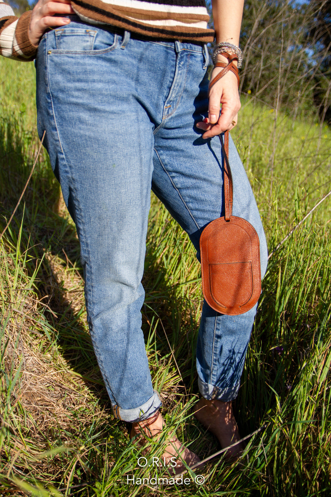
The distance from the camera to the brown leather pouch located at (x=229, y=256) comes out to 31.1 in.
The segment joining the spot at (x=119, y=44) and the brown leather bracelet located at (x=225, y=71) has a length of 9.3 in.
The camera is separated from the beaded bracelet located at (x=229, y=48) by 29.8 in.
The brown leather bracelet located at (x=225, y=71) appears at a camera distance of 28.9 in.
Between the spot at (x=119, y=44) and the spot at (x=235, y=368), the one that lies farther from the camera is the spot at (x=235, y=368).
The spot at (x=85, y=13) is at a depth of 23.1 in.
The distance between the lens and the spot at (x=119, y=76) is 24.5 in.
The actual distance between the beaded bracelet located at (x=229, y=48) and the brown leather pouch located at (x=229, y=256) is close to 17.7 in.
